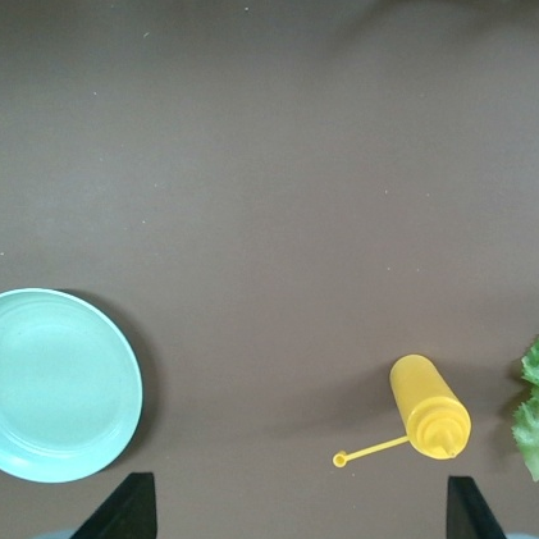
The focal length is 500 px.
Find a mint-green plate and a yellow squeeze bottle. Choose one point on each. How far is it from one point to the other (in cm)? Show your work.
Mint-green plate: pixel (44, 380), depth ≈ 50.6 cm
Yellow squeeze bottle: pixel (435, 419), depth ≈ 36.2 cm
Gap across the image ≈ 37.4 cm
Depth gap = 50.6 − 36.2 = 14.4 cm
Straight-line distance = √(gap across the image² + depth gap²) = √(37.4² + 14.4²) = 40.1 cm
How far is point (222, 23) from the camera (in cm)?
46.3
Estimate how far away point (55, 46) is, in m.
0.47
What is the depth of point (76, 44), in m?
0.47
